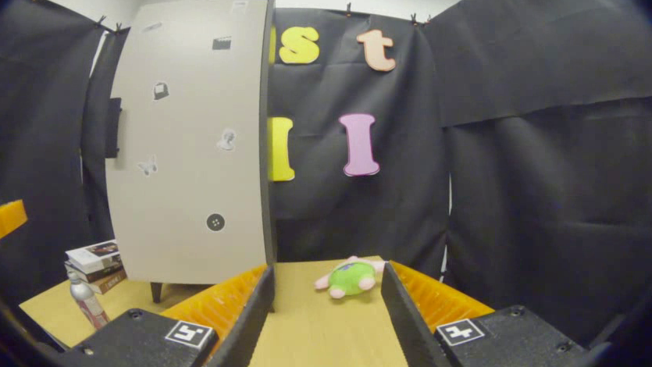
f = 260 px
- the plush toy at (351, 276) camera distance: 0.700 meters
- range the point at (160, 133) to the plush toy at (351, 276): 0.673 meters
- camera distance difference the point at (461, 202) vs the point at (160, 133): 0.575 meters
- the point at (461, 202) distance from the point at (353, 16): 1.229 meters
- farther from lens, the point at (165, 107) or the point at (353, 16): The point at (353, 16)
- the point at (332, 70)–the point at (415, 73) distance: 0.426 meters
